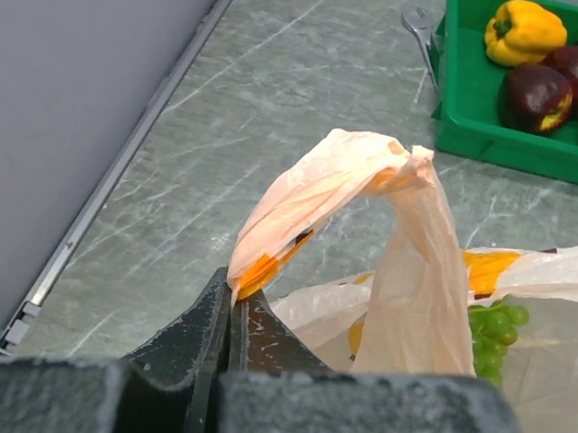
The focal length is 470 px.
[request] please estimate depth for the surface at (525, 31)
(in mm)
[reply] Roughly 586 mm from the viewpoint.
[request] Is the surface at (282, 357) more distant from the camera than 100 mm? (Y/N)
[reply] N
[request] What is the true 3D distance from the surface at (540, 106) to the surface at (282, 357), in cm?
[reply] Best guess: 55.5 cm.
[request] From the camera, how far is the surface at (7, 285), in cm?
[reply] Its depth is about 42.5 cm.
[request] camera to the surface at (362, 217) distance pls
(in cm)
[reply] Roughly 52.0 cm from the viewpoint.
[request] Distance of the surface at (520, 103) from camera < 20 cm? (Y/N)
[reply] N
